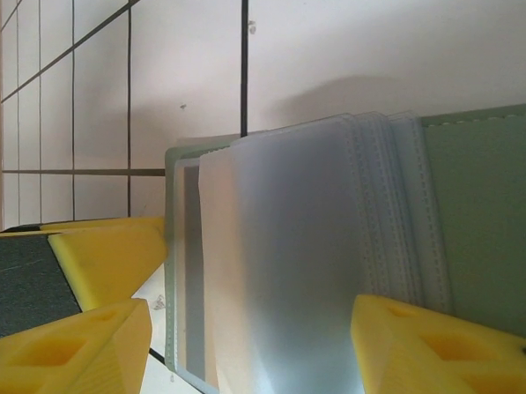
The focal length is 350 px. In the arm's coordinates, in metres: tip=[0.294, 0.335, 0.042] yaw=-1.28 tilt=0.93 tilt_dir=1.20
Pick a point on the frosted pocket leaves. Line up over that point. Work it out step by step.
Frosted pocket leaves: at (297, 253)
Where the gripper would land: (264, 310)
Error right in the picture: about 0.008 m
Error up in the picture: about 0.016 m
Picture right, in the arm's axes = (cos(yaw), sin(yaw)) = (cos(-1.28), sin(-1.28)) = (0.287, -0.958)
Picture up, in the arm's axes = (-sin(yaw), cos(yaw)) = (0.958, 0.287)
Move = error right * picture right + error up * picture up = 0.008 * (0.287, -0.958) + 0.016 * (0.958, 0.287) = (0.018, -0.003) m
New position = tip + move = (0.294, 0.335) + (0.018, -0.003) = (0.312, 0.332) m
Length of the move = sqrt(0.018^2 + (-0.003)^2) = 0.018 m
Lined up before moving (within 0.02 m)? 0.018 < 0.02, so yes
